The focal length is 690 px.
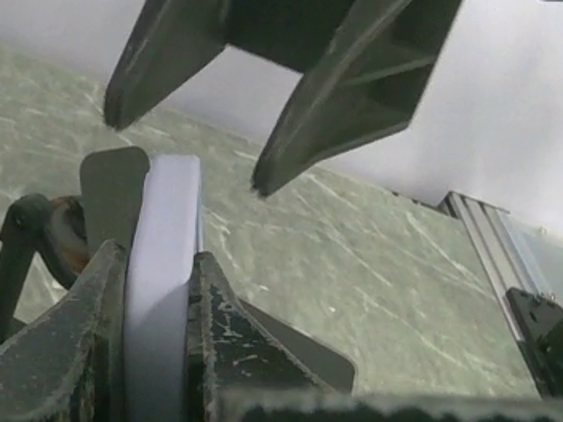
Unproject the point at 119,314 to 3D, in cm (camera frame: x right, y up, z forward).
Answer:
(-2.5, -1.6, 10.6)

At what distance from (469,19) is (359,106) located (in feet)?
2.16

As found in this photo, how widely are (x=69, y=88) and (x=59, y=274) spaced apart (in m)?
0.45

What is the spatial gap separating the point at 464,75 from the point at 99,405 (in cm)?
83.2

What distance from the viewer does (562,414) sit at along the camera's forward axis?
0.04 metres

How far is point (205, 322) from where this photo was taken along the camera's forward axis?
100 mm

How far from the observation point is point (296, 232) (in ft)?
2.33

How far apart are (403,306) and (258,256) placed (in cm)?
15.4

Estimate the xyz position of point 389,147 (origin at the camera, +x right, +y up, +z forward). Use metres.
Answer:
(0.136, 0.083, 0.913)

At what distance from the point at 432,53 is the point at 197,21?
0.237ft

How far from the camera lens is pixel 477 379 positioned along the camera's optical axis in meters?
0.66

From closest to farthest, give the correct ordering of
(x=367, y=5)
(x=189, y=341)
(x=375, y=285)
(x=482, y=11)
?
(x=189, y=341) → (x=367, y=5) → (x=375, y=285) → (x=482, y=11)

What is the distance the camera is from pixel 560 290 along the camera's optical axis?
0.86 meters

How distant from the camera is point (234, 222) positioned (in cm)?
67.4

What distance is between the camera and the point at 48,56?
81.1cm

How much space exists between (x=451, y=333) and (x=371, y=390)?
15.3 centimetres

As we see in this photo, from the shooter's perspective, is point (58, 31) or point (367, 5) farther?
point (58, 31)

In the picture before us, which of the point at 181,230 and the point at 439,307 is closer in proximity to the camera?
the point at 181,230

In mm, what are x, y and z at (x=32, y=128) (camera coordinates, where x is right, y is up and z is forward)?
(-241, 80, 642)

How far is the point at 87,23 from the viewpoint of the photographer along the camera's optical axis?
0.79 meters

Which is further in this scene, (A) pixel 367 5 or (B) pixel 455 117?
(B) pixel 455 117

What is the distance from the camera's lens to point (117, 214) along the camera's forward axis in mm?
520

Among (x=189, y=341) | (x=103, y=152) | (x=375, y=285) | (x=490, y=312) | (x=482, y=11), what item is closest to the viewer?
(x=189, y=341)
